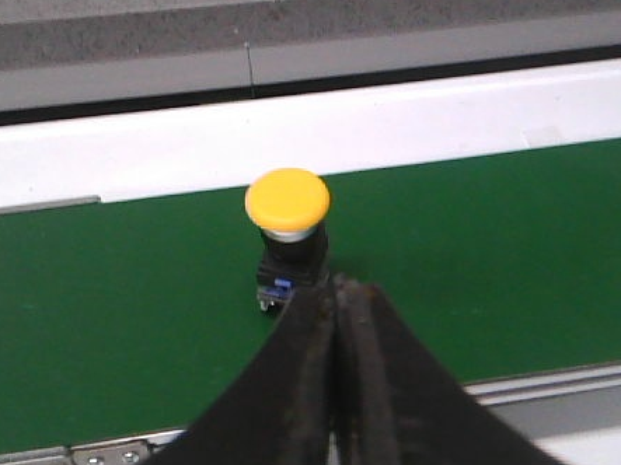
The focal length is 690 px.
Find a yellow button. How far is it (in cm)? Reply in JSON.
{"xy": [288, 200], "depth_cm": 31.9}
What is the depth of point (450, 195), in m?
0.409
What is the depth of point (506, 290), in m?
0.360
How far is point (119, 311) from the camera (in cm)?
35.8
